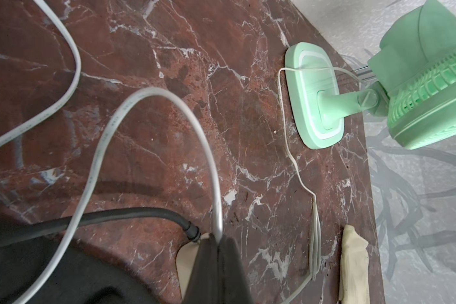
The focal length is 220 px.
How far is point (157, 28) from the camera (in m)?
0.224
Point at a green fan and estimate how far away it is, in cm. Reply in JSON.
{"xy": [453, 79], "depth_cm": 23.4}
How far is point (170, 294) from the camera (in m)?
0.190
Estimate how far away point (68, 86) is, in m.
0.163
